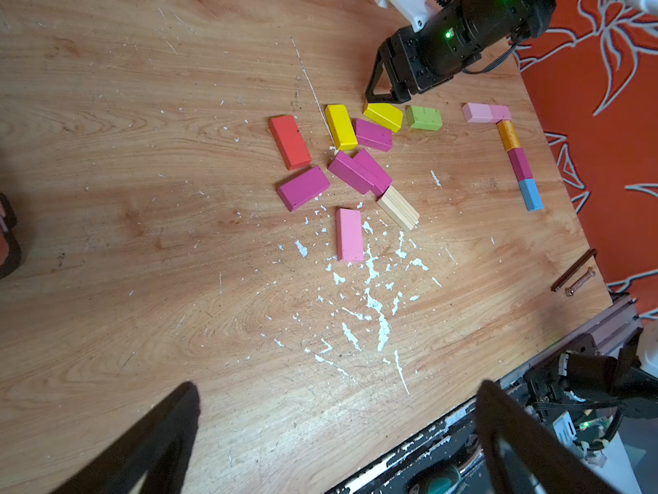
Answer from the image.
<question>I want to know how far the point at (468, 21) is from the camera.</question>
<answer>about 283 mm</answer>
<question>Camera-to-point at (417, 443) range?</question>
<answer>about 324 mm</answer>
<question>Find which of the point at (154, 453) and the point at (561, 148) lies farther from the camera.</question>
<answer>the point at (561, 148)</answer>
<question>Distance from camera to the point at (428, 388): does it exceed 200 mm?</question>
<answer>yes</answer>
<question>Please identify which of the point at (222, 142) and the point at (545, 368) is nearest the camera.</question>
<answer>the point at (222, 142)</answer>
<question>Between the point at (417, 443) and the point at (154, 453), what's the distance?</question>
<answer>about 332 mm</answer>
